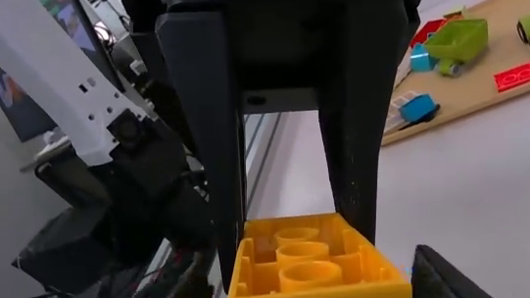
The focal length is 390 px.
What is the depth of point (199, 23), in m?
0.106
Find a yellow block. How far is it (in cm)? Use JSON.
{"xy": [313, 293], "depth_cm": 6.6}
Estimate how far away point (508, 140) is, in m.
0.386
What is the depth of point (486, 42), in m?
0.504
